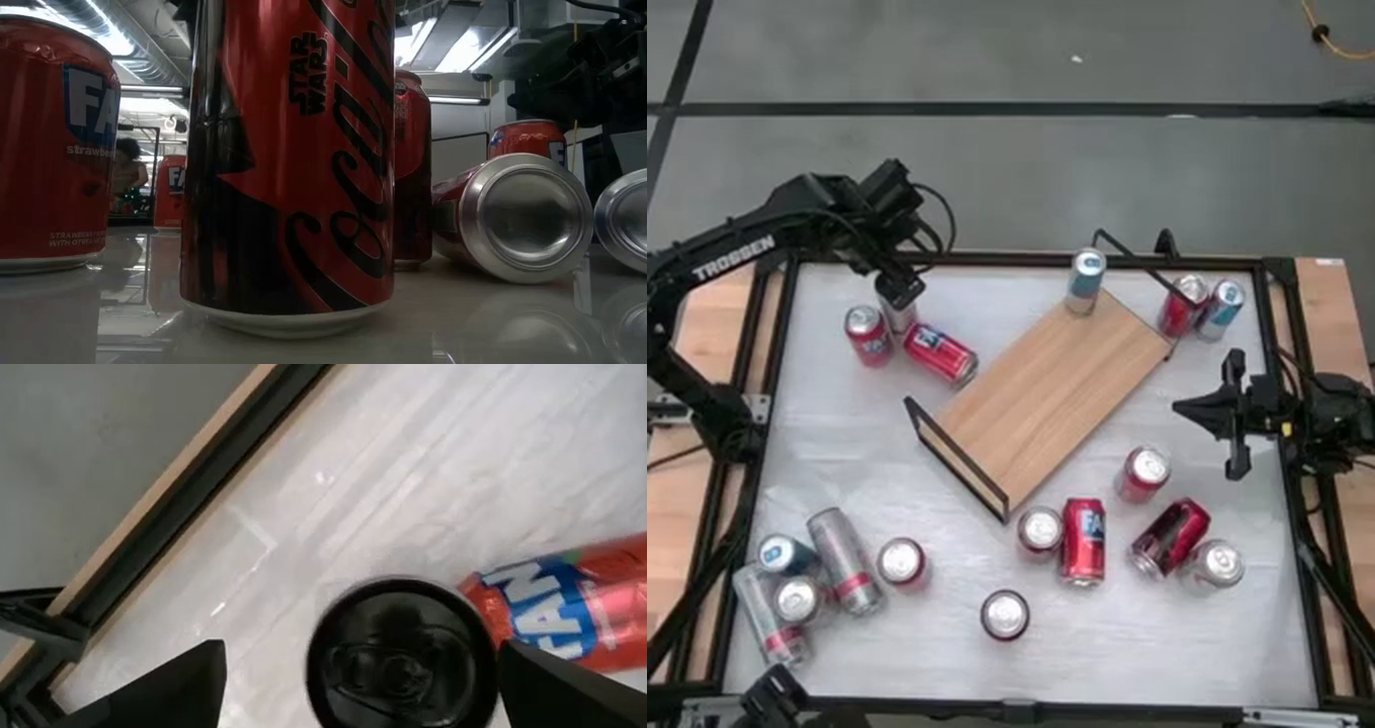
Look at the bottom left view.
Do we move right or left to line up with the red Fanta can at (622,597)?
right
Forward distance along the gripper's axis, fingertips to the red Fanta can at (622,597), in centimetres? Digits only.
9.4
